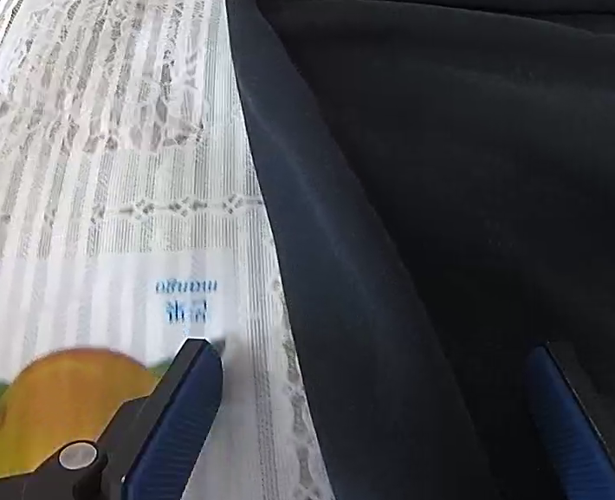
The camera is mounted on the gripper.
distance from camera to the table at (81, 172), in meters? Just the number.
0.149
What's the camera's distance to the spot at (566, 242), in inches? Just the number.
5.0
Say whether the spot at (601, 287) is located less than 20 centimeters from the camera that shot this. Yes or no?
Yes.
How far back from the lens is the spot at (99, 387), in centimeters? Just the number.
12.0
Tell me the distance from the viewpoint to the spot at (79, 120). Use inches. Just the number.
6.3
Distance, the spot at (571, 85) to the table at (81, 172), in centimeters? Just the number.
15.7
